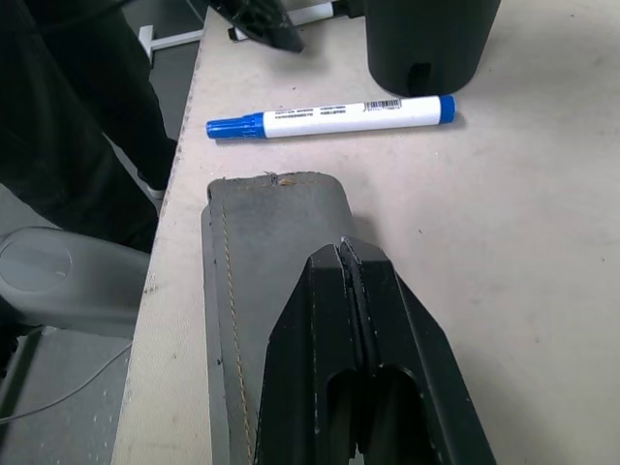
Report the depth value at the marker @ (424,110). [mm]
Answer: 187
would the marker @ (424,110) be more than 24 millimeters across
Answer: no
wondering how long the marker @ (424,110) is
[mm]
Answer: 126
